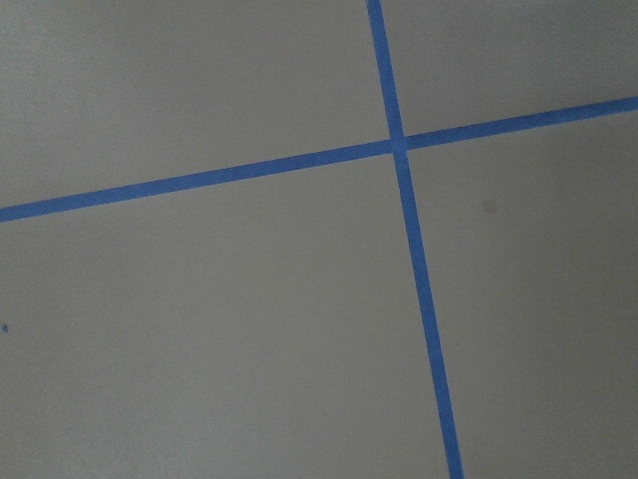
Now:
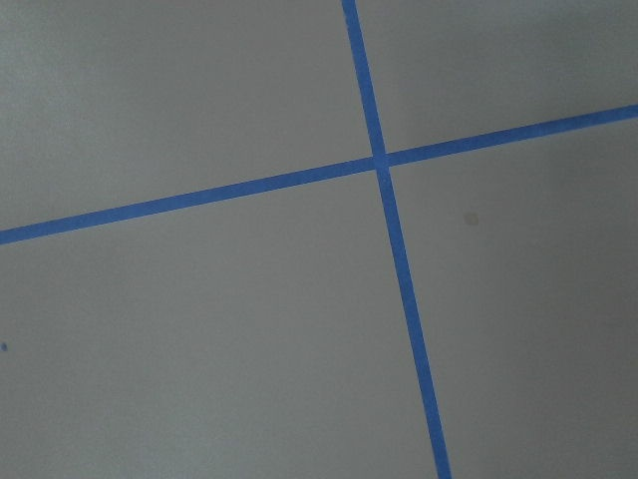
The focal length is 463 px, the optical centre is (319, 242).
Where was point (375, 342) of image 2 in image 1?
[388, 331]
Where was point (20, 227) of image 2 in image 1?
[22, 204]
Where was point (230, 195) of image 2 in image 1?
[242, 175]
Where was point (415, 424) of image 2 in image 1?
[426, 416]
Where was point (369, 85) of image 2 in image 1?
[388, 64]
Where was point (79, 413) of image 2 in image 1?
[81, 398]
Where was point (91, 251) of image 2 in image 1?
[96, 231]
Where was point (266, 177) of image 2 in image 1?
[279, 158]
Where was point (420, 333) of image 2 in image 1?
[434, 323]
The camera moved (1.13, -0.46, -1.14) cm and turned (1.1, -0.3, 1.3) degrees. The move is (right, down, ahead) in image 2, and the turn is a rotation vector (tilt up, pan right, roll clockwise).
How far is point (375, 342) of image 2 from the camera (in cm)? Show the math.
Match in image 1: (388, 331)
Lens distortion: small
Corrected for the turn = (388, 331) rotated by (-1.1, 0.3, -1.3) degrees = (393, 339)
Disparity in x = 393 - 375 = 18 px
Pixels from centre = 393 - 319 = 74 px
Depth = (focal length * move right - pixels from centre * move ahead) / disparity = (463 * 1.13 - 74 * (-1.14)) / 18 = (523.19 - (-84.36)) / 18 = 607.55 / 18 = 33.8 cm
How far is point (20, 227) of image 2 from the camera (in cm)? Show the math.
Match in image 1: (22, 204)
Lens distortion: small
Corrected for the turn = (22, 204) rotated by (-1.1, 0.3, -1.3) degrees = (25, 220)
Disparity in y = 220 - 227 = -7 px, too small to triangulate
Estimated depth: about 34.3 cm
